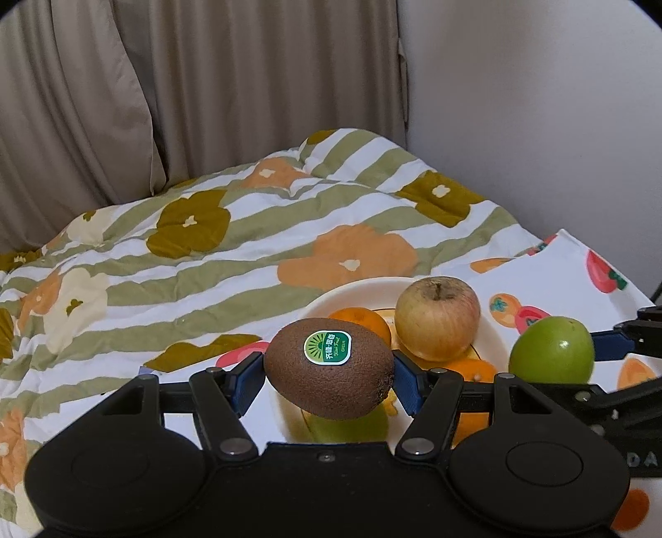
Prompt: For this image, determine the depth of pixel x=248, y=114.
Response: 1.034m

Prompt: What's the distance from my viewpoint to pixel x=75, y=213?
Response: 0.906m

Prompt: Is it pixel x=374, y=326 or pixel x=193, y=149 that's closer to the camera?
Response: pixel x=374, y=326

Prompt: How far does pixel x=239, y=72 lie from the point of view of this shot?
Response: 0.908m

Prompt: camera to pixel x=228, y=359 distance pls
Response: 0.296m

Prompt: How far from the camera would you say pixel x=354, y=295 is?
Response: 0.295m

